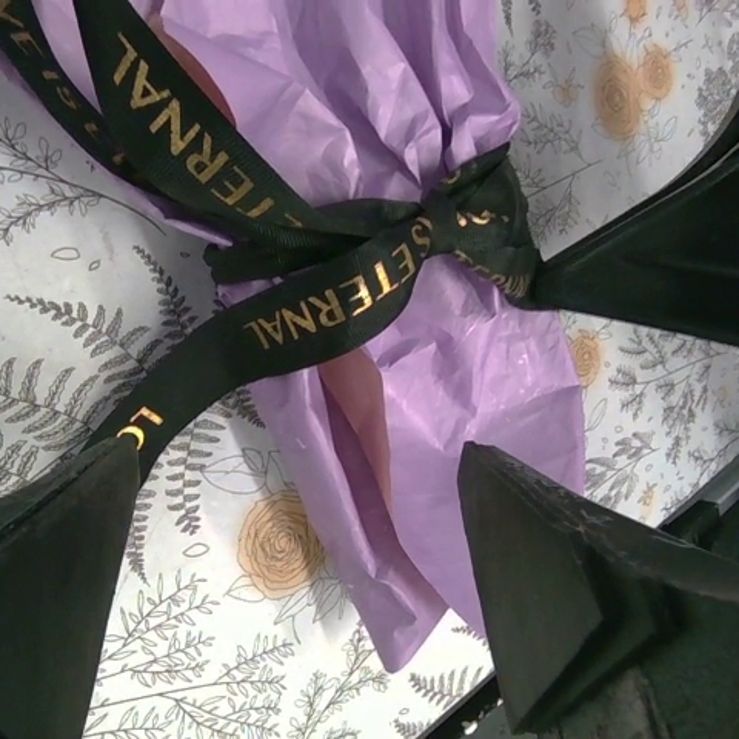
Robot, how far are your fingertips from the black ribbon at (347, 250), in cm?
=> approx. 6 centimetres
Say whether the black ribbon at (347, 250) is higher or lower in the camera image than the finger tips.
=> higher
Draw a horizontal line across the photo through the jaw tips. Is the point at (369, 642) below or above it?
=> below
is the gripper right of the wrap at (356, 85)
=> no
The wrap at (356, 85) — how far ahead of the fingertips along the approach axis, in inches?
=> approx. 5 inches
